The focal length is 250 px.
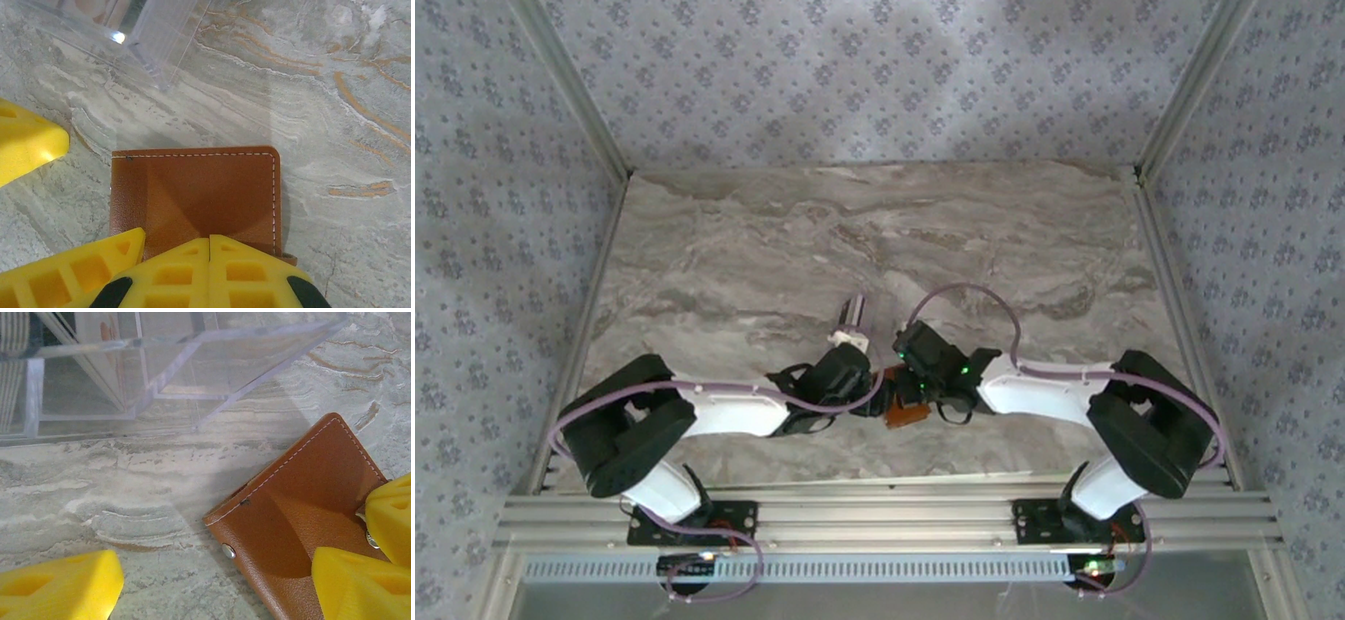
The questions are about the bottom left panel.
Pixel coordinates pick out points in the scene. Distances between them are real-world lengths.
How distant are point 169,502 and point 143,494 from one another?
11 millimetres

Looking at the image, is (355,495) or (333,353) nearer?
(355,495)

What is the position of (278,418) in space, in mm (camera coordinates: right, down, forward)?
(34, -23, 123)

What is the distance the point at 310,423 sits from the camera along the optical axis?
0.127 metres

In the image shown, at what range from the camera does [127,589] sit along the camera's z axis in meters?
0.092

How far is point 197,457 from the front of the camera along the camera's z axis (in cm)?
10.9

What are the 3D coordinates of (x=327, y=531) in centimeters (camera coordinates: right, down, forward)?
(4.8, 2.6, 10.1)

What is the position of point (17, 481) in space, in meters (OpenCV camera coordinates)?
(-0.069, 0.005, 0.089)

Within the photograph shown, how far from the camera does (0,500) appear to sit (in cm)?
8.7

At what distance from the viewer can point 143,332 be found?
0.113 m

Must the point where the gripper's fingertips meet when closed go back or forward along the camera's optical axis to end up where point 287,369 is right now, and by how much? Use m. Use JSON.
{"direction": "forward", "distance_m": 0.037}

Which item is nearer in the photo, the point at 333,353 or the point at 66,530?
the point at 66,530

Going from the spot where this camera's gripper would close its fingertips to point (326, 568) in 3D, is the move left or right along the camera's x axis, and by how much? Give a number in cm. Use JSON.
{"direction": "right", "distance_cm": 3.7}

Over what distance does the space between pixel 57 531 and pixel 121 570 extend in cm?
2.7

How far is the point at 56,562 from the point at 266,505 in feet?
0.239

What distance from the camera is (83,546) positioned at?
91 millimetres

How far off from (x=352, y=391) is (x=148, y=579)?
140 millimetres

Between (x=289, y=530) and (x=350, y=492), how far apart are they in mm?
34

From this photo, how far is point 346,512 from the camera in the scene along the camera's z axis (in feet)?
0.342

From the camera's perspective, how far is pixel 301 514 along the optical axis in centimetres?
9.9

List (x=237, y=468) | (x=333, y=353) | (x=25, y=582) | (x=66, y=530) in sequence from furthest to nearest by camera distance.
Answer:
(x=333, y=353) > (x=237, y=468) > (x=66, y=530) > (x=25, y=582)

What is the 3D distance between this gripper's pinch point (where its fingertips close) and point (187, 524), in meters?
0.018

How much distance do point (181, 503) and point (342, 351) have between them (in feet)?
0.413

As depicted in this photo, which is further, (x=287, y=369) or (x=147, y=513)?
(x=287, y=369)

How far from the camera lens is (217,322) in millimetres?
124

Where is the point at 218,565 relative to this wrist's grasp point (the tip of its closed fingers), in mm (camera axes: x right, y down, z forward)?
(3, 5, 9)

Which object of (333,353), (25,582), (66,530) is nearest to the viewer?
(25,582)
